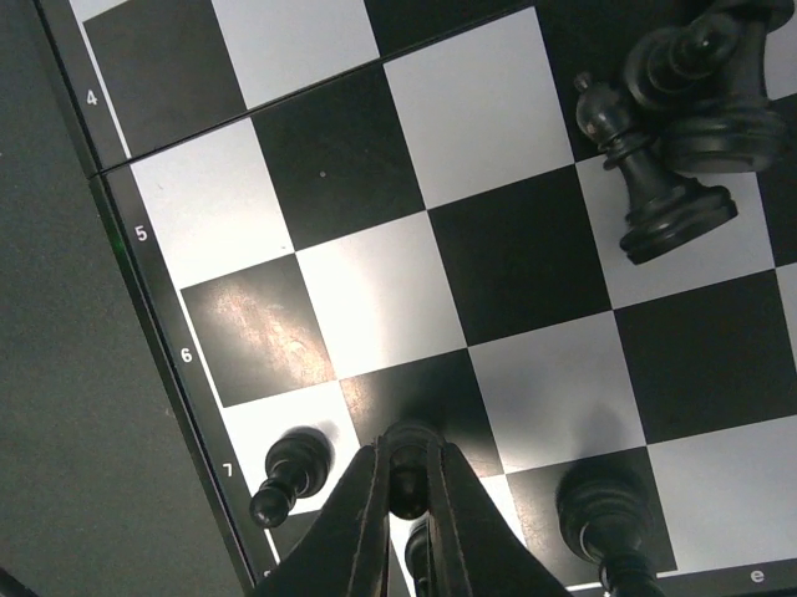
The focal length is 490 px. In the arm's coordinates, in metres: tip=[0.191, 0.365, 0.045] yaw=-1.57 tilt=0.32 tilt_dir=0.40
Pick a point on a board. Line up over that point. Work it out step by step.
Board: at (369, 212)
Spot straight below the gripper: (407, 469)
Offset right in the image ≈ -0.010 m
Offset up in the image ≈ 0.051 m
Image right, in the arm's axes = (cos(yaw), sin(yaw)) = (cos(-1.57), sin(-1.57)) = (0.001, -1.000)
Image up, in the arm's axes = (-sin(yaw), cos(yaw)) = (1.000, 0.001)
Move = offset right × image right + offset up × image up = -0.010 × (0.001, -1.000) + 0.051 × (1.000, 0.001) = (0.051, 0.010) m
Goal = tip + move = (0.191, 0.365) + (0.051, 0.010) = (0.242, 0.375) m
Length of the move = √(0.051² + 0.010²) = 0.052 m
Lined up before the move (within 0.02 m)? 0.052 ≥ 0.02, so no
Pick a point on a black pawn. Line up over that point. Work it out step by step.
Black pawn: at (674, 210)
Spot straight below the gripper: (407, 469)
Offset right in the image ≈ 0.046 m
Offset up in the image ≈ 0.050 m
Image right, in the arm's axes = (cos(yaw), sin(yaw)) = (cos(-1.57), sin(-1.57)) = (0.001, -1.000)
Image up, in the arm's axes = (-sin(yaw), cos(yaw)) = (1.000, 0.001)
Move = offset right × image right + offset up × image up = 0.046 × (0.001, -1.000) + 0.050 × (1.000, 0.001) = (0.050, -0.046) m
Goal = tip + move = (0.191, 0.365) + (0.050, -0.046) = (0.241, 0.319) m
Length of the move = √(0.050² + (-0.046)²) = 0.068 m
Lined up before the move (within 0.02 m)? 0.068 ≥ 0.02, so no
